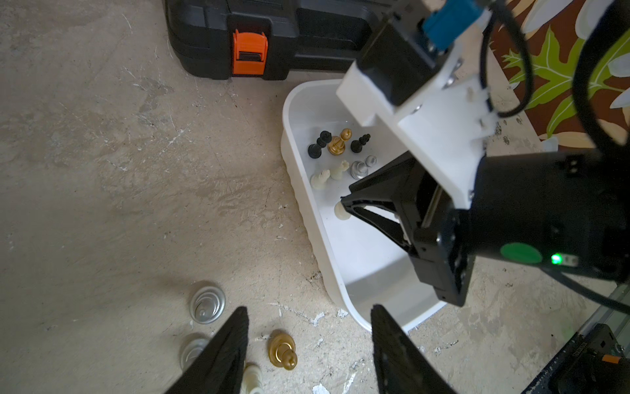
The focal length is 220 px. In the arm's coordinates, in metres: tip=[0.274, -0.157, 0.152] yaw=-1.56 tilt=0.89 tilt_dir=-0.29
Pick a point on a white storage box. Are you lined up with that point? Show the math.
White storage box: pixel (368, 274)
Spot straight below the gripper: (264, 299)
Offset right in the image ≈ 0.122 m
Offset up in the image ≈ 0.024 m
Image right, in the arm's axes = (cos(yaw), sin(yaw)) = (cos(-1.56), sin(-1.56)) = (0.011, -1.000)
Image up, in the arm's axes = (-sin(yaw), cos(yaw)) = (1.000, 0.011)
Move = offset right × image right + offset up × image up = 0.122 × (0.011, -1.000) + 0.024 × (1.000, 0.011) = (0.025, -0.122) m
Goal = tip + move = (0.274, -0.157) + (0.025, -0.122) = (0.299, -0.279) m
Length of the move = √(0.025² + (-0.122)²) = 0.125 m
Lined up (within 0.02 m)? 0.125 ≥ 0.02, so no
